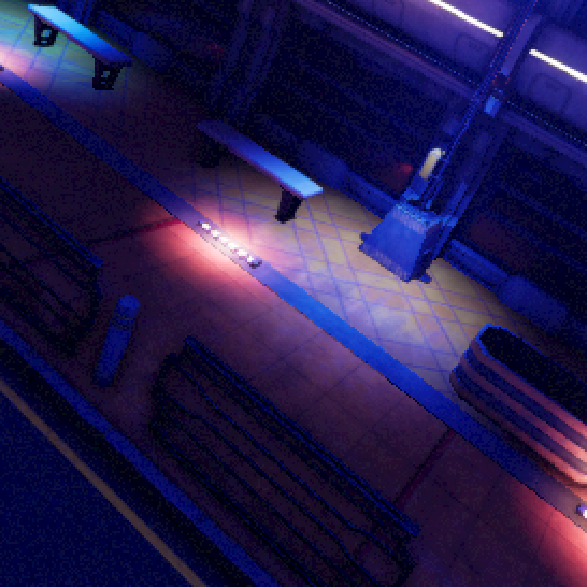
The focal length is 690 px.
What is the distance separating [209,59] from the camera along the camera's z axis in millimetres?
14931

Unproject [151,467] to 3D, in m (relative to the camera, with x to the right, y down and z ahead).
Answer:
(-1.32, 1.59, 6.87)

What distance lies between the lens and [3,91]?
11.7 m

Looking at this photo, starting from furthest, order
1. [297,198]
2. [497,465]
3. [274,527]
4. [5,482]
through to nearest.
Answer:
1. [297,198]
2. [497,465]
3. [274,527]
4. [5,482]

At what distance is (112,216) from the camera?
32.7 ft

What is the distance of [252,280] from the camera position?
1003 cm

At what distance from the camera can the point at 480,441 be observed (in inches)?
357

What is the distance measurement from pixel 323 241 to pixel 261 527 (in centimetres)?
601

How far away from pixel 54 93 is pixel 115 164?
2.49m

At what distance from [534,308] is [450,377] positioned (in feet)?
11.2

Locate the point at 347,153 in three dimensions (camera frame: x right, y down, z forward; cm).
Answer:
(112, -293, 1380)

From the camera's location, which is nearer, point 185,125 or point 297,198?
point 297,198

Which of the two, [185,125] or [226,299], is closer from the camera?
[226,299]

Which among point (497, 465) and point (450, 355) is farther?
point (450, 355)

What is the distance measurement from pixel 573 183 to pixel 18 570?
9955mm

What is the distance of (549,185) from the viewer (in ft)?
38.9

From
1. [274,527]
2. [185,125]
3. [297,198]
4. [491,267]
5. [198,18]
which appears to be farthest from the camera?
[198,18]

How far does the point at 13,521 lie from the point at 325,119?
9.89 m

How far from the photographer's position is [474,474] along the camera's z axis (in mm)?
8555

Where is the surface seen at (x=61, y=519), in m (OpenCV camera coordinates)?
(-1.98, 1.89, 6.35)

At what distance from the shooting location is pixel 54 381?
7223mm

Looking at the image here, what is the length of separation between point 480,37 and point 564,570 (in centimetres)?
754

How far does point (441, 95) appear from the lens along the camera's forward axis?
12027 mm
